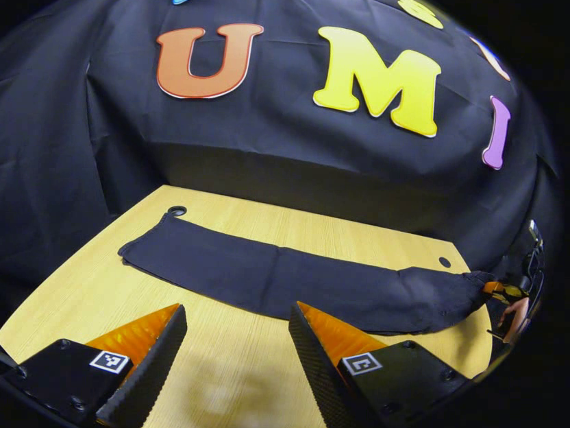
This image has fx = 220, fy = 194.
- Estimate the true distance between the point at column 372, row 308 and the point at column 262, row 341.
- Approximately 21cm.
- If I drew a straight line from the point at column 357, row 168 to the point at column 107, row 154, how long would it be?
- Approximately 79cm.
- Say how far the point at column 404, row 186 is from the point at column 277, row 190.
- Approximately 37cm.
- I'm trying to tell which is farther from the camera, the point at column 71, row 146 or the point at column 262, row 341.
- The point at column 71, row 146.
